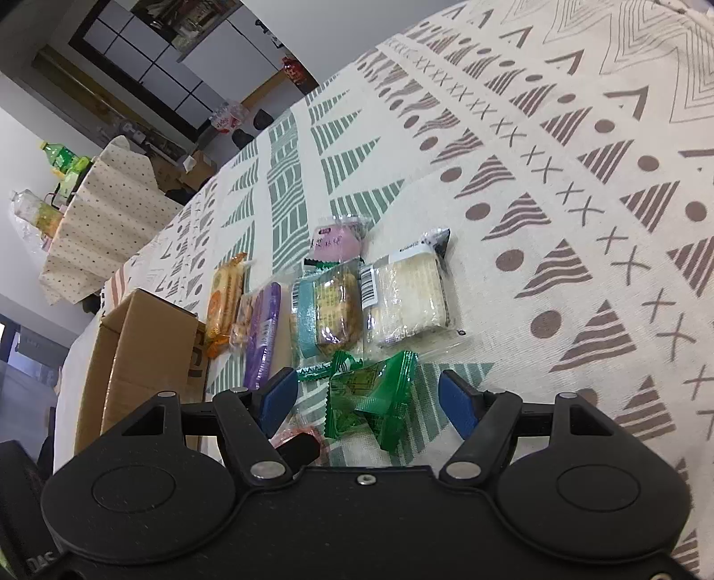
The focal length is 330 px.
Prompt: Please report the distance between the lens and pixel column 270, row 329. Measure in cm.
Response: 23.7 cm

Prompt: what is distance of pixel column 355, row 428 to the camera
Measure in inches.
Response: 7.0 in

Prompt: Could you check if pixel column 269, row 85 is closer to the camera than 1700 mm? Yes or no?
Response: no

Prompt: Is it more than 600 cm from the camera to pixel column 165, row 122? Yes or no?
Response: no

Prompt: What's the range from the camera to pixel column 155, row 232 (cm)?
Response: 83.0 cm

